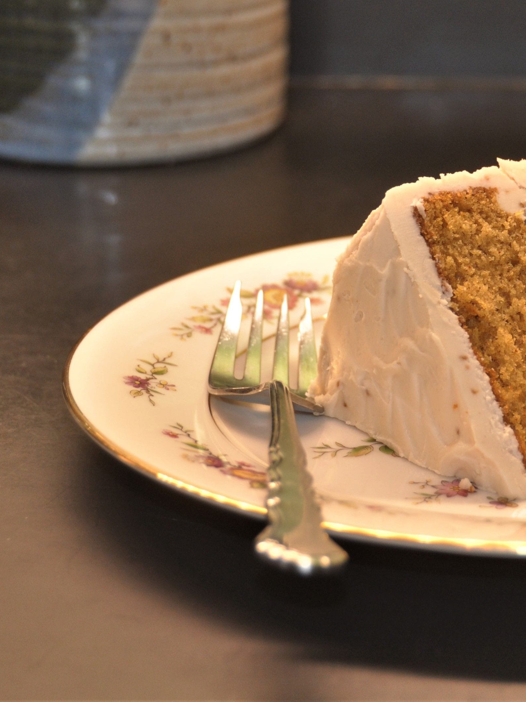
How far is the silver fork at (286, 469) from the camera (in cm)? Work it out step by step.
Edges: (240, 282), (281, 567)
True size ≈ 6.6 cm
Size in pixels = √((281 - 240)² + (567 - 282)²) = 288 px
Focal length ≈ 2320 px
Depth = focal length × true size / size in pixels = 2320 × 6.6 / 288 = 53.2 cm
